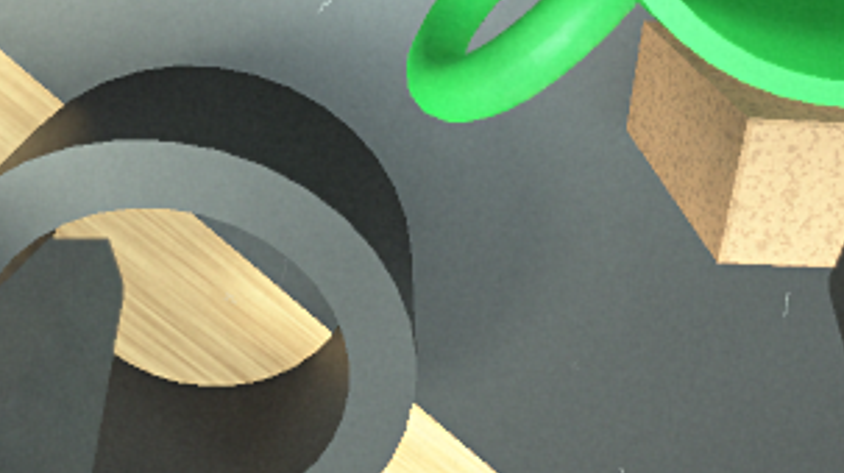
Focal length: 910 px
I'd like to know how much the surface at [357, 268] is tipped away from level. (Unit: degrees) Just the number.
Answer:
0
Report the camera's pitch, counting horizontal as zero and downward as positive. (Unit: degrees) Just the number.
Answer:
63
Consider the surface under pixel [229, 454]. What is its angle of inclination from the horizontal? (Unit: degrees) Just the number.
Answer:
90
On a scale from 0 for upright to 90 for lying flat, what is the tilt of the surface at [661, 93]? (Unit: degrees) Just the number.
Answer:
0
